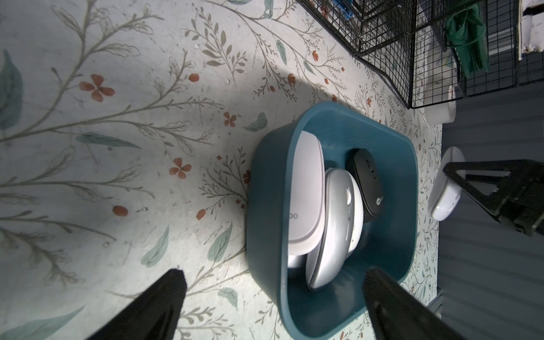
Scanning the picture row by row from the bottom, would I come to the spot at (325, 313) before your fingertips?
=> yes
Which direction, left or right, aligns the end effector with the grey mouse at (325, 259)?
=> right
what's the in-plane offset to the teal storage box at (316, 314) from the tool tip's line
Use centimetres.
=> right: 3.7 centimeters, then down: 8.0 centimeters
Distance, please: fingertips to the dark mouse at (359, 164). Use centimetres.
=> 20.7 centimeters
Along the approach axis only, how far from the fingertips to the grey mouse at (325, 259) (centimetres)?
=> 5.2 centimeters
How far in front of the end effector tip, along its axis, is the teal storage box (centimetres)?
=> 2.6 centimeters
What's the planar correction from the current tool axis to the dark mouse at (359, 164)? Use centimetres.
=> right: 11.9 centimeters, then down: 2.1 centimeters
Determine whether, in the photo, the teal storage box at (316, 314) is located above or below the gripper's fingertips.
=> below
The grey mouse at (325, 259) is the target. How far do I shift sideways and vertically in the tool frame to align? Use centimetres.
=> right: 4.8 centimeters, then down: 5.1 centimeters
